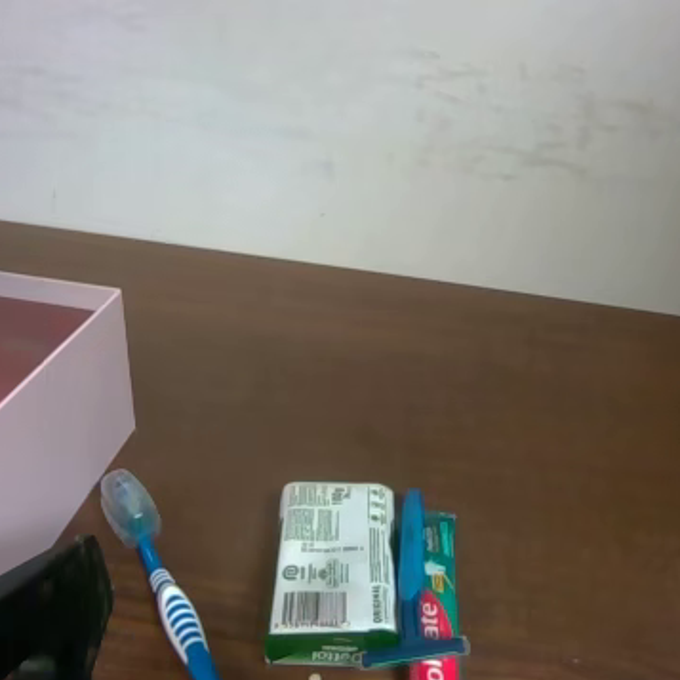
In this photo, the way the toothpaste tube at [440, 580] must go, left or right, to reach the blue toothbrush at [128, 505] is left.
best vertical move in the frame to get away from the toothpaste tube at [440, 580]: up
